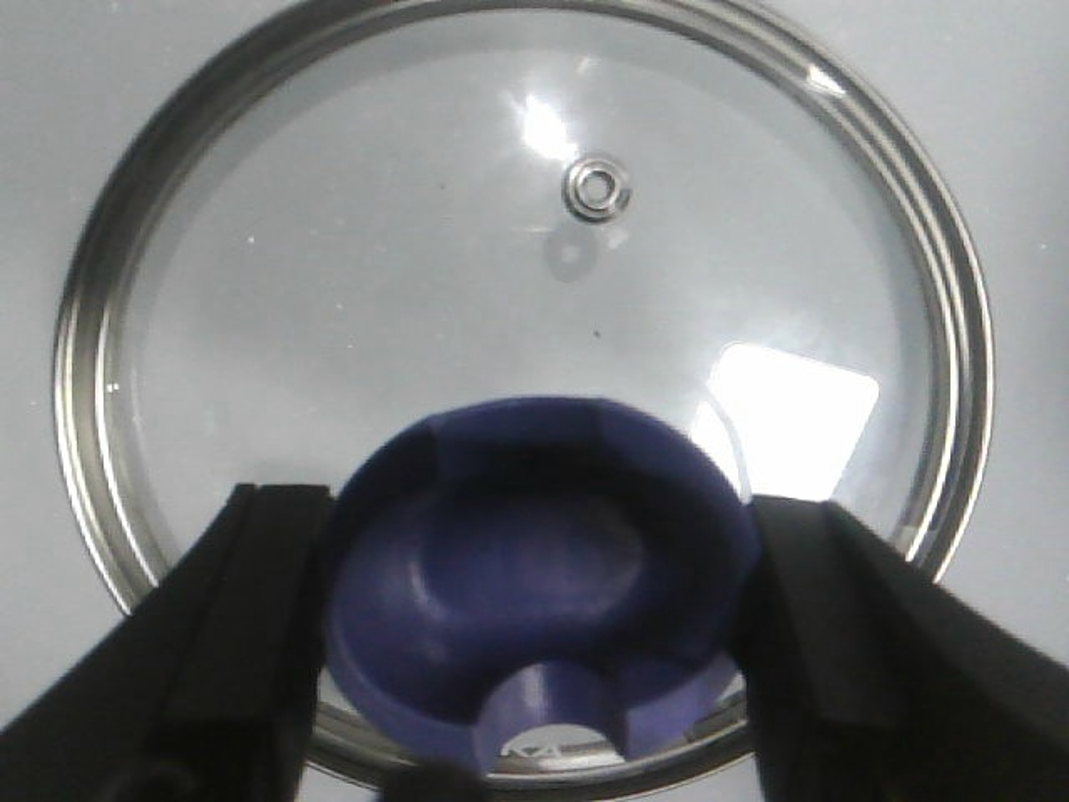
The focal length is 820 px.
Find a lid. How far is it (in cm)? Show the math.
Position in the image: (403, 213)
Edges: (61, 310), (978, 274)
Span in pixels = sqrt((978 - 61)^2 + (310 - 274)^2) = 918 px
Real span: about 17.0 cm
Depth = focal length * real span / span in pixels = 820 * 17.0 / 918 = 15.2 cm
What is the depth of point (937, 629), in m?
0.080
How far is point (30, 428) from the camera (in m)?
0.165
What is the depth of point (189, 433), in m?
0.165
